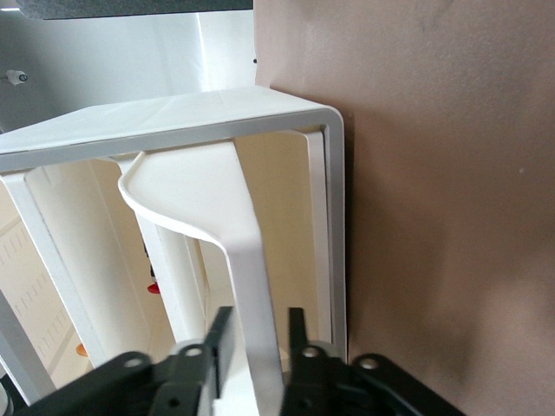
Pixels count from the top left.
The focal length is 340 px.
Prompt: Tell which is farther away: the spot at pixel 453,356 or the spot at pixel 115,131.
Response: the spot at pixel 115,131

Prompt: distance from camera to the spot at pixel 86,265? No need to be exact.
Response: 273 mm

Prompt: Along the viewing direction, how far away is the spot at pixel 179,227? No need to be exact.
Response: 131 mm

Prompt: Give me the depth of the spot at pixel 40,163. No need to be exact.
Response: 212 mm

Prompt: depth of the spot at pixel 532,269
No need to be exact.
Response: 115 mm

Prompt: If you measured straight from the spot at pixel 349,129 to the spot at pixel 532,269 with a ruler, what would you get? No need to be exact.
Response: 168 mm

